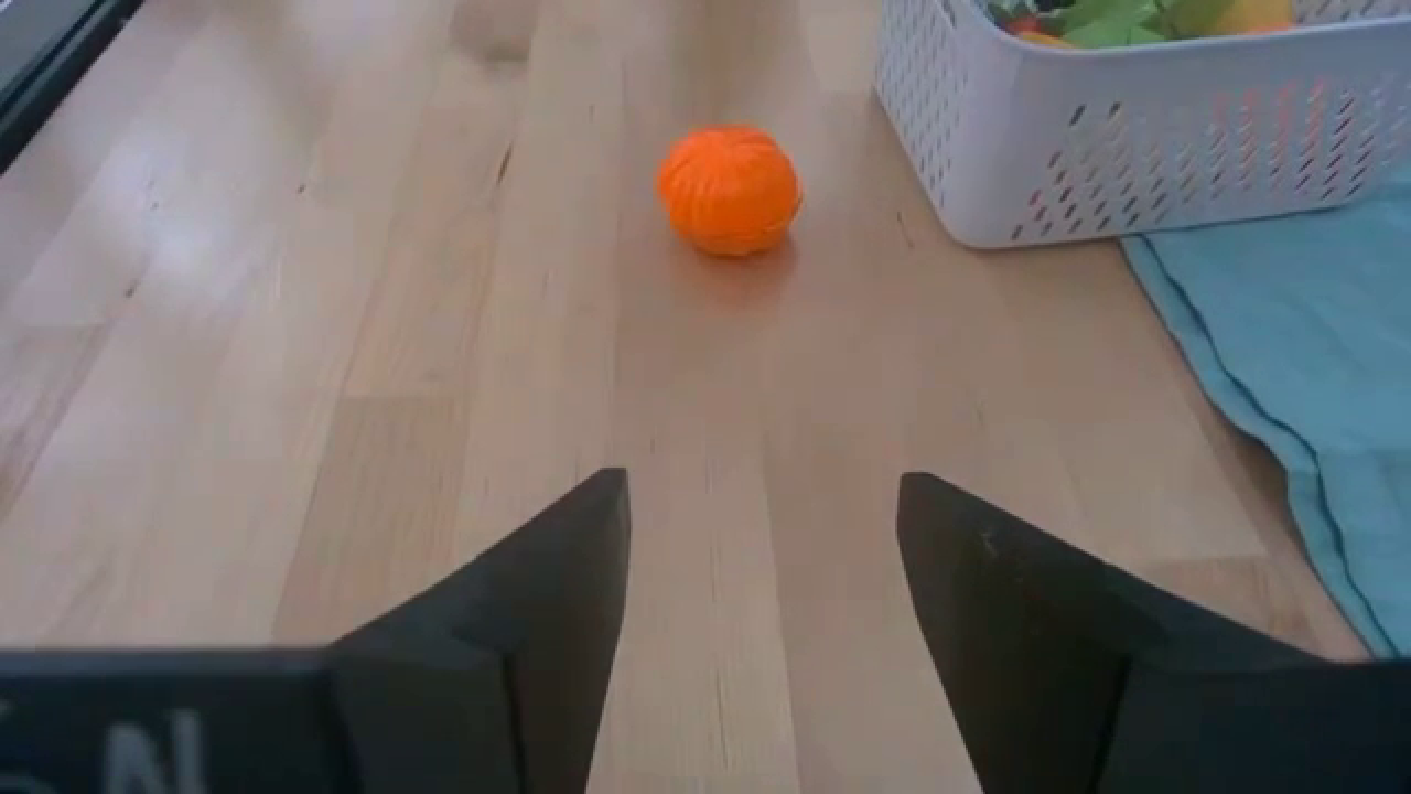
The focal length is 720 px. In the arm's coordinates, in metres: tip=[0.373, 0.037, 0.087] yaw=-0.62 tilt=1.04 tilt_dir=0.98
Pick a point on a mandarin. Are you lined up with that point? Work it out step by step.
Mandarin: pixel (733, 188)
Where the gripper would land if lowered vertically: (762, 699)
Error right in the image ≈ -0.005 m
Error up in the image ≈ 0.161 m
Image right, in the arm's axes = (cos(yaw), sin(yaw)) = (cos(-0.62), sin(-0.62)) = (0.814, -0.581)
Image up, in the arm's axes = (-sin(yaw), cos(yaw)) = (0.581, 0.814)
Move = error right * image right + error up * image up = -0.005 * (0.814, -0.581) + 0.161 * (0.581, 0.814) = (0.089, 0.134) m
Target = tip + move = (0.373, 0.037) + (0.089, 0.134) = (0.462, 0.171) m
Length of the move = sqrt(0.089^2 + 0.134^2) = 0.161 m
Lined up (within 0.02 m)? 0.161 >= 0.02, so no
